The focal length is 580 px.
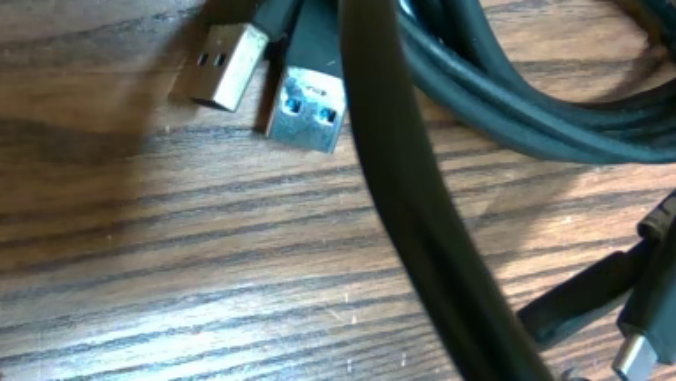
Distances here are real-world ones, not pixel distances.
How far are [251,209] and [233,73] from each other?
0.030m

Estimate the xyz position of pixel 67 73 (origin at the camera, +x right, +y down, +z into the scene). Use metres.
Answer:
(-0.042, -0.018, 0.085)

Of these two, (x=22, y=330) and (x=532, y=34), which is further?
(x=532, y=34)

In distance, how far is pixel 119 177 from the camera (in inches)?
3.62

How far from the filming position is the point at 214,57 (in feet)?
0.275

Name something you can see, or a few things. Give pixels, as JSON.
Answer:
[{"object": "cables", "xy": [546, 119]}]

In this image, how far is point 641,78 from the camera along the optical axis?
5.26 inches

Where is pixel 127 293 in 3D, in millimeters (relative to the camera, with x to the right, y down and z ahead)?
(-37, 18, 97)

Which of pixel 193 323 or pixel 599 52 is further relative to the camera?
pixel 599 52

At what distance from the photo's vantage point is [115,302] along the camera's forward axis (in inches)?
3.79

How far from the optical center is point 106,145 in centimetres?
9.0

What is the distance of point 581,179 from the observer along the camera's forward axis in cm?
13.3

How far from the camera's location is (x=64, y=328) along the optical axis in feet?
0.307

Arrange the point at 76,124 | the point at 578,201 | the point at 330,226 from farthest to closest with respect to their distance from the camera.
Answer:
1. the point at 578,201
2. the point at 330,226
3. the point at 76,124

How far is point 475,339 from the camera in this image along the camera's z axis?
0.040 metres

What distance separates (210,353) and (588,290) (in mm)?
67

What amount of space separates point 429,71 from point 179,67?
4.0 centimetres
